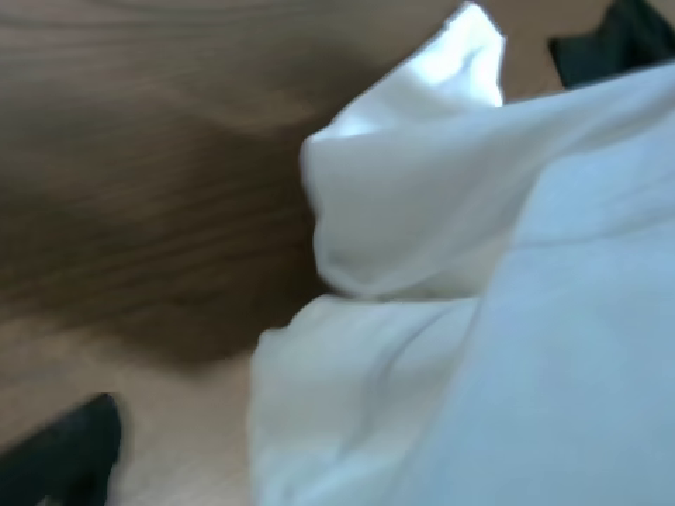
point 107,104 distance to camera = 12 in.
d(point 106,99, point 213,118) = 3 in.
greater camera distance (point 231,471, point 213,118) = Point 213,118.
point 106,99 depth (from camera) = 12 in.
